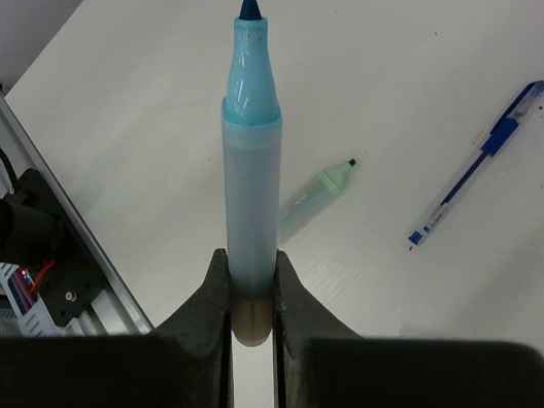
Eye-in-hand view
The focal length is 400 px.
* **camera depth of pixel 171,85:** 44 centimetres
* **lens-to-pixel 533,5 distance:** 31 centimetres
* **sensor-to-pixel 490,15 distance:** 33 centimetres
